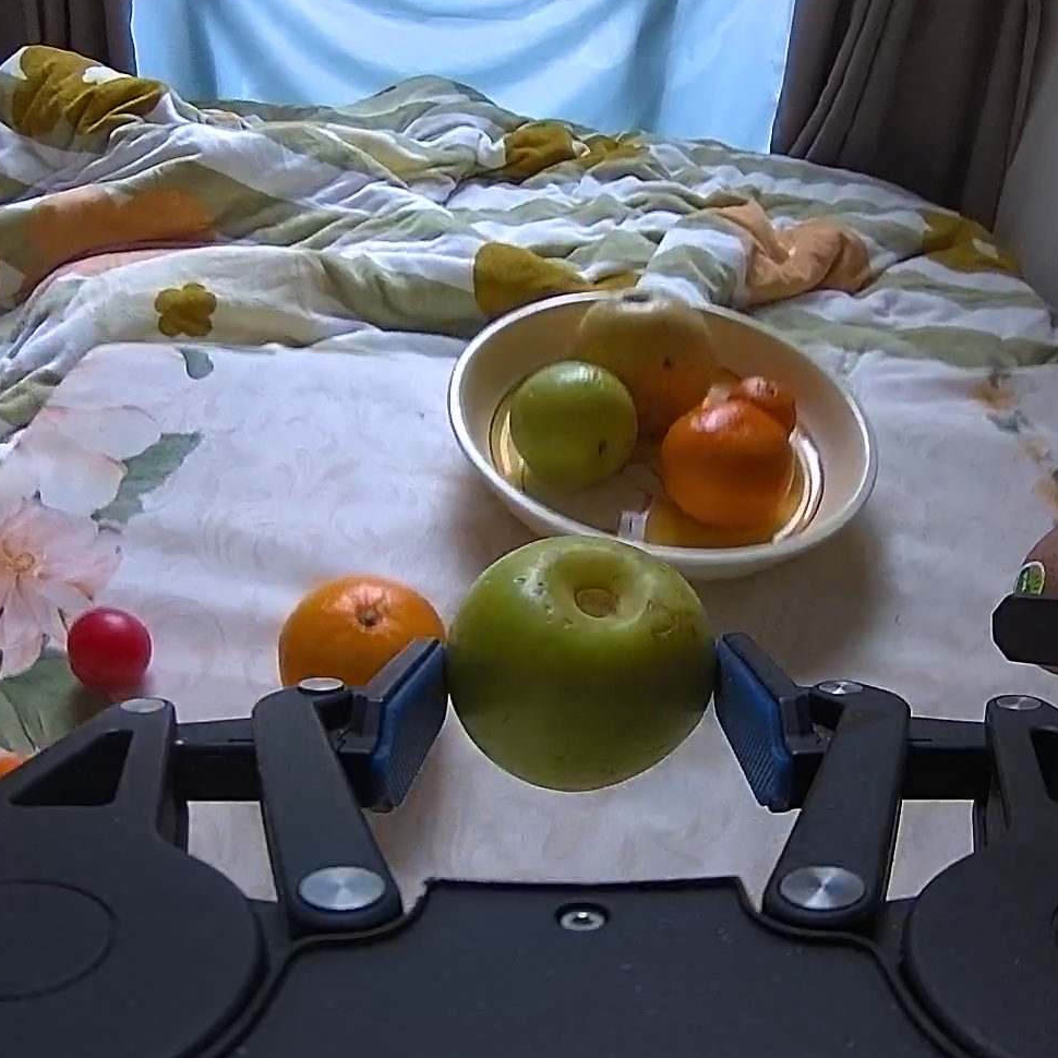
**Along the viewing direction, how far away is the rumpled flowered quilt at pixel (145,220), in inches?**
about 30.8 inches

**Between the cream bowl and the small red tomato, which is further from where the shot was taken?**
the cream bowl

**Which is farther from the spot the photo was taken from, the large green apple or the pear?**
the pear

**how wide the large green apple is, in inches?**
about 1.8 inches

